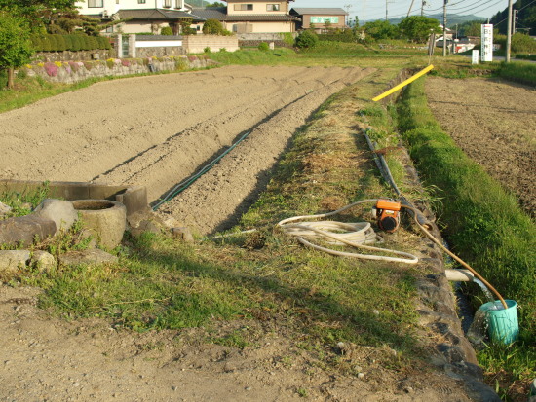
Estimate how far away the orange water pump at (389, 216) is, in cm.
588.3
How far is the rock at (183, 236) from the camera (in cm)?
589.8
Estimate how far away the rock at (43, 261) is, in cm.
469.9
